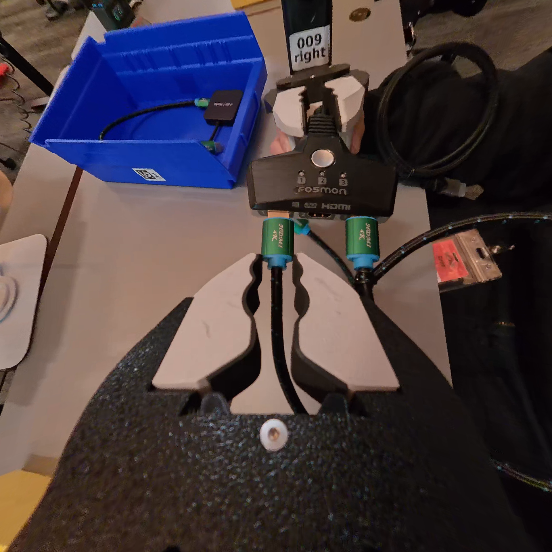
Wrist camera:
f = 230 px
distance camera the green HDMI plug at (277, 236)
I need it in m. 0.135m
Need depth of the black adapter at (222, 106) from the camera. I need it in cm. 39.0cm
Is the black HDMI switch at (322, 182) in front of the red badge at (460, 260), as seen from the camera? yes
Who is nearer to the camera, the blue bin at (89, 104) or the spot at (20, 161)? the blue bin at (89, 104)
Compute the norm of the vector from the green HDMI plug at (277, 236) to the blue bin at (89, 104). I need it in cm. 48.6cm
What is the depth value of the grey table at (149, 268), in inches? 13.8in
